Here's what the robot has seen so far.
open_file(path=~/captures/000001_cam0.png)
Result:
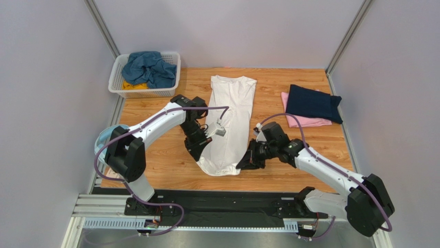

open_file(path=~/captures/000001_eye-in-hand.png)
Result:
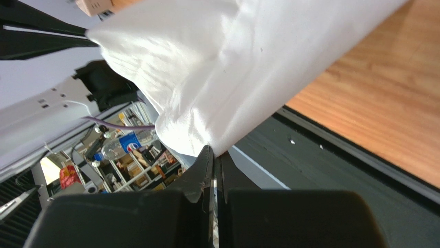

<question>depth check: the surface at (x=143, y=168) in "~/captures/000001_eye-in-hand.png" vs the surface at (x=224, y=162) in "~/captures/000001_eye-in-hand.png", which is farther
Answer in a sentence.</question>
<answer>The surface at (x=143, y=168) in "~/captures/000001_eye-in-hand.png" sits farther back.</answer>
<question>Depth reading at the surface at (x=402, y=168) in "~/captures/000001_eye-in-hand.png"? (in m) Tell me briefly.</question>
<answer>About 0.175 m.</answer>
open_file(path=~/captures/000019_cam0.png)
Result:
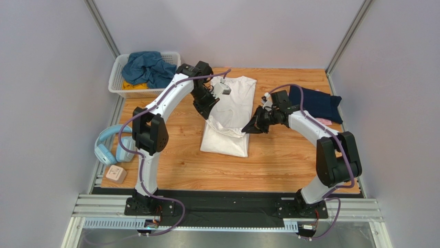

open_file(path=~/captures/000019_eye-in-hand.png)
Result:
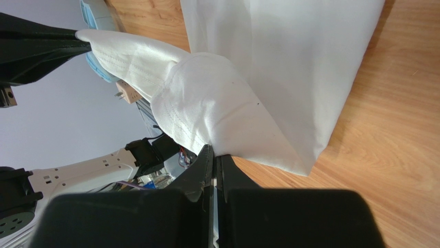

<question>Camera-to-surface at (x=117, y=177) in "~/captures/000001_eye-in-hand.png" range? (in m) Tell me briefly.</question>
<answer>Roughly 4.086 m.</answer>
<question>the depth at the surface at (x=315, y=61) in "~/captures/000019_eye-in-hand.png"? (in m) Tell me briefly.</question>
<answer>Close to 0.181 m.</answer>
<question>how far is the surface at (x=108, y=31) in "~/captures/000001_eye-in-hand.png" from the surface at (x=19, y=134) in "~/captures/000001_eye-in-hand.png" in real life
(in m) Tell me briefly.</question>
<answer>About 0.275 m, straight-line.</answer>
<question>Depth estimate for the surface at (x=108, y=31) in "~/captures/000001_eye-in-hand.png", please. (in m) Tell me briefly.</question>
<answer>0.190 m, roughly.</answer>
